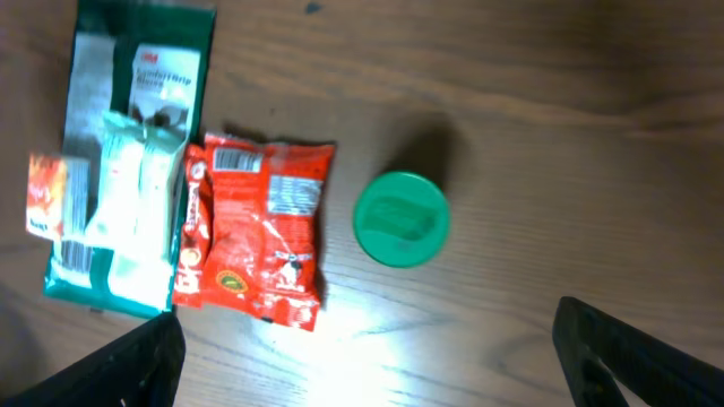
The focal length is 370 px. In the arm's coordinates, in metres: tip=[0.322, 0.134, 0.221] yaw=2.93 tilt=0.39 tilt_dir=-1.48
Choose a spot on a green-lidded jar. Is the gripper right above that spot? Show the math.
Green-lidded jar: at (401, 222)
Going straight down, the gripper lands at: (387, 241)
Error right in the image ≈ 0.008 m
Error up in the image ≈ 0.013 m
Image right, in the arm's axes = (cos(yaw), sin(yaw)) = (cos(2.93), sin(2.93)) = (-0.978, 0.210)
Image up, in the arm's axes = (-sin(yaw), cos(yaw)) = (-0.210, -0.978)
Move = error right × image right + error up × image up = 0.008 × (-0.978, 0.210) + 0.013 × (-0.210, -0.978) = (-0.011, -0.011) m
New position = tip + move = (0.322, 0.134) + (-0.011, -0.011) = (0.311, 0.123) m
Distance to move = √((-0.011)² + (-0.011)²) = 0.016 m
Lined up (within 0.02 m)? 0.016 < 0.02, so yes
